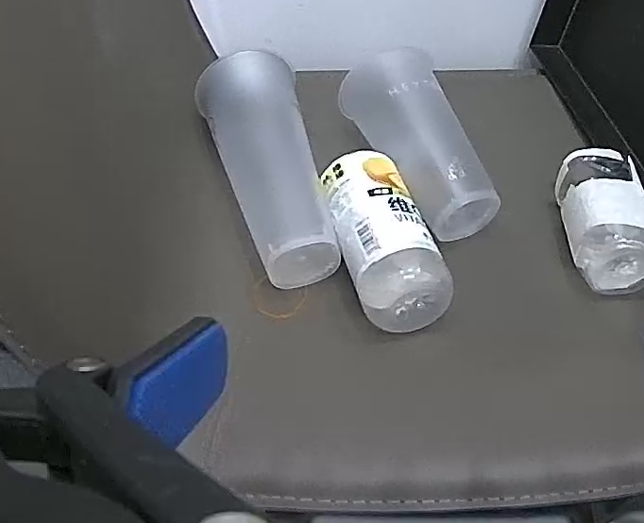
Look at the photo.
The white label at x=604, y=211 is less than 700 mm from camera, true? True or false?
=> true
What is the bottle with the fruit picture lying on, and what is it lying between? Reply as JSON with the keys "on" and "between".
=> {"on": "grey leather-like surface", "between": "two frosted translucent plastic cups"}
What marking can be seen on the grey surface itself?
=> There is a faint orange ring on the grey surface.
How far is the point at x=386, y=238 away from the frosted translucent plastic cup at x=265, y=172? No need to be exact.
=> 108 mm
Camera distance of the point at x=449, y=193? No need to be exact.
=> 502 mm
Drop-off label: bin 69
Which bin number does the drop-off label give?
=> The drop-off label gives bin 69.
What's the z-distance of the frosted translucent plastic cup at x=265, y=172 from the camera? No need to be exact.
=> 503 mm
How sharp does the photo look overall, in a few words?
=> Slightly soft, but clear enough
